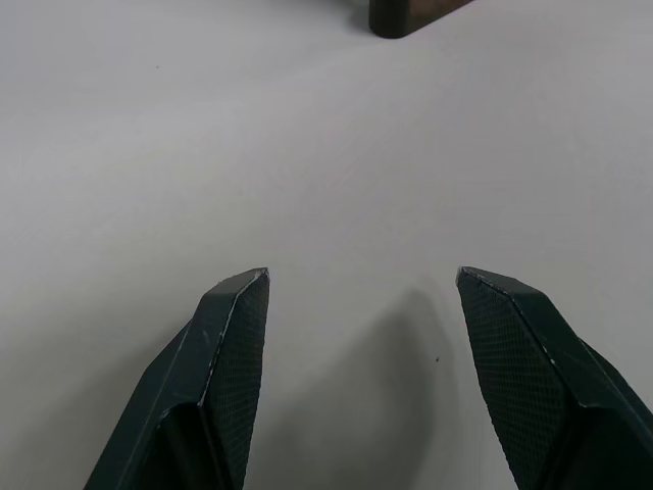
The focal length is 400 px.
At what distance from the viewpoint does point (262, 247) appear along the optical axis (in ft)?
0.40

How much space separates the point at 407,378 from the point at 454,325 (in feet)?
0.06

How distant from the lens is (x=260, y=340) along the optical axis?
0.10 metres

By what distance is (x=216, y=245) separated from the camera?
0.12 metres

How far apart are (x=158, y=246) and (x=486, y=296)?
0.09 metres

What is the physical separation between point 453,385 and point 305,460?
1.53 inches

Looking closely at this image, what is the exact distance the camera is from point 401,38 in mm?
189

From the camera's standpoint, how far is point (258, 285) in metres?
0.10

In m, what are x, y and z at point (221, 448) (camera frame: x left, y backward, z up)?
(0.016, -0.063, -0.032)

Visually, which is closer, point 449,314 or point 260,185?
point 449,314

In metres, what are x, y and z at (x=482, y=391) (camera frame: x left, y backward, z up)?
(-0.036, -0.092, -0.033)

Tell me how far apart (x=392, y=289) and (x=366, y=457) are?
0.04 meters

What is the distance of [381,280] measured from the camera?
0.12m

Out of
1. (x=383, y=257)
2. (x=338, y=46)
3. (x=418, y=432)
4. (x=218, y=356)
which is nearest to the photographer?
(x=218, y=356)

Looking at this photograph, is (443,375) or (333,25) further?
(333,25)

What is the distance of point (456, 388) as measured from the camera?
0.315 feet

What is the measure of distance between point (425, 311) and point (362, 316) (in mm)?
17

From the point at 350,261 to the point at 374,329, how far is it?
0.02 meters

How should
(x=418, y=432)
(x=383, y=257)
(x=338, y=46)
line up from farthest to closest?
1. (x=338, y=46)
2. (x=383, y=257)
3. (x=418, y=432)

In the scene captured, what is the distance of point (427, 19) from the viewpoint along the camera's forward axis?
0.19m

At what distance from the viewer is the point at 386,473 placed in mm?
87

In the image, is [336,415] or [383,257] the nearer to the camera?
[336,415]

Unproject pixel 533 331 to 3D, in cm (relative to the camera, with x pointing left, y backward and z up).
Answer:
(-3.5, -6.7, -1.4)
